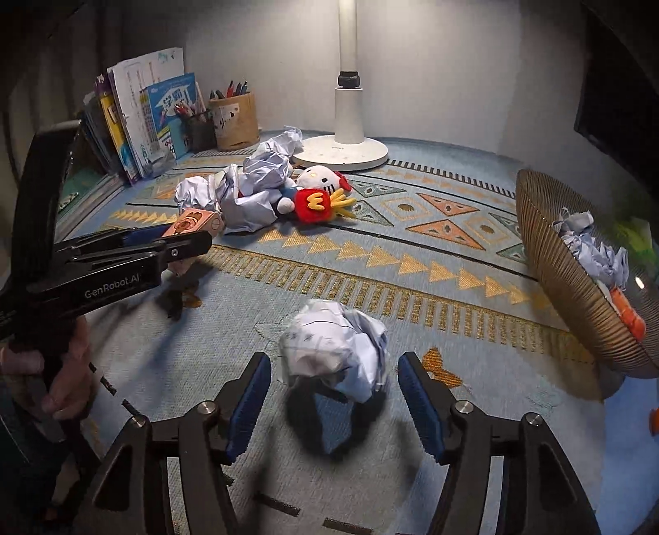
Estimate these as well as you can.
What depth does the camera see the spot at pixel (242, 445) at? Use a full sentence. Looking through the camera, the spot at pixel (242, 445) is about 7.0cm away.
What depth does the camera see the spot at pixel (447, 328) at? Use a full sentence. Looking through the camera, the spot at pixel (447, 328) is about 16.9cm away.
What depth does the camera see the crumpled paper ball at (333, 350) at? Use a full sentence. Looking through the camera, the crumpled paper ball at (333, 350) is about 10.7cm away.
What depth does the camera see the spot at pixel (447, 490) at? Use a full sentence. Looking through the camera, the spot at pixel (447, 490) is about 4.5cm away.
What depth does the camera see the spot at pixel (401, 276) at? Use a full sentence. Looking through the camera, the spot at pixel (401, 276) is about 20.2cm away.
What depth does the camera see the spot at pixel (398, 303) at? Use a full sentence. Looking through the camera, the spot at pixel (398, 303) is about 18.4cm away.
